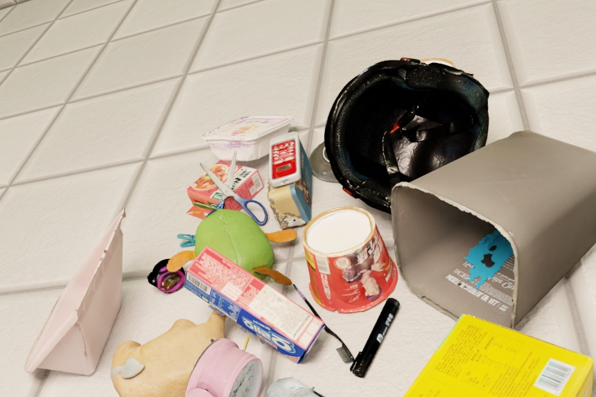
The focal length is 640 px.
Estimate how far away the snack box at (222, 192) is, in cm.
124.6
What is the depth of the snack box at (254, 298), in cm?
91.3
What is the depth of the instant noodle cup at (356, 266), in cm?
95.0
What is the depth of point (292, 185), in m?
1.127
